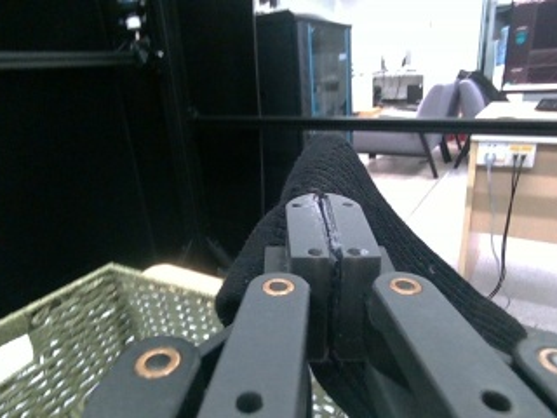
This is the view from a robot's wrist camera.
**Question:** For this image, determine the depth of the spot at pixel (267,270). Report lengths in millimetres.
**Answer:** About 90 millimetres.

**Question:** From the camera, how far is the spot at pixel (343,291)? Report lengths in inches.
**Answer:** About 3.2 inches.

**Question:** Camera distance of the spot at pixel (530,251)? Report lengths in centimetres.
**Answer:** About 186.1 centimetres.

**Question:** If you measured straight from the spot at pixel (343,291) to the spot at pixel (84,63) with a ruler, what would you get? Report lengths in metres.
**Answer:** About 1.320 metres.

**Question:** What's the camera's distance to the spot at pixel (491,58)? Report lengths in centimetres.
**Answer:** About 362.5 centimetres.

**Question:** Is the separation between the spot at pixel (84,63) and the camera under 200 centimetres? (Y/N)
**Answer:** Y.

